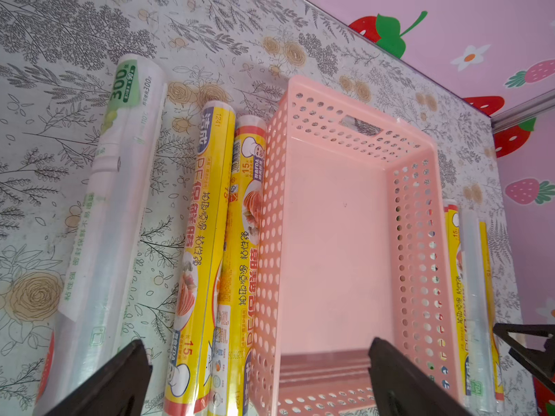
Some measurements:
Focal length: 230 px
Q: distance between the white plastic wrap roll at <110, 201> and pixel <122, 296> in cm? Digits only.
7.5
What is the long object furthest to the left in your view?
A roll of clear plastic bags or wrap
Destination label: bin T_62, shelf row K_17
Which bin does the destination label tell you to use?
Bin T_62
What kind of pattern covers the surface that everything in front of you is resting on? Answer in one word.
Floral
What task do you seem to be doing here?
I seem to be sorting or packing the rolls using the basket.
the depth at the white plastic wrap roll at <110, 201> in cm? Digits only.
18.6
